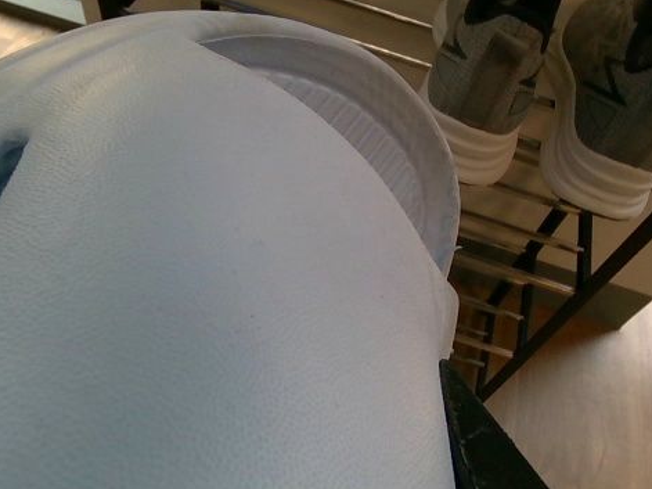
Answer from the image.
range point (594, 459) to the pale-blue slide at (179, 306) - 85.2 cm.
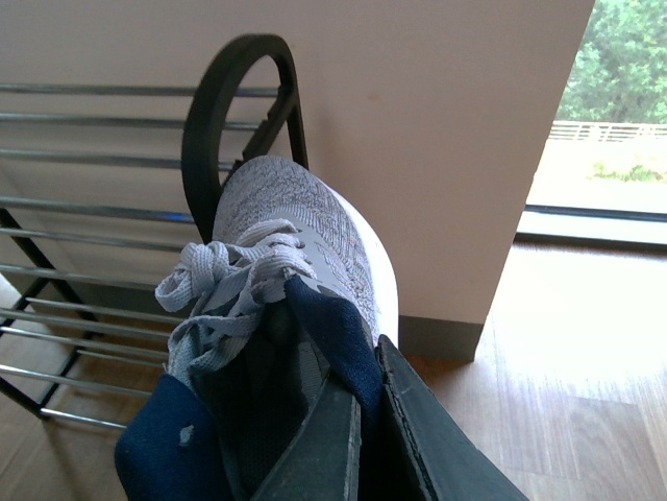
range point (453, 164) to point (616, 175) - 85.1 cm.
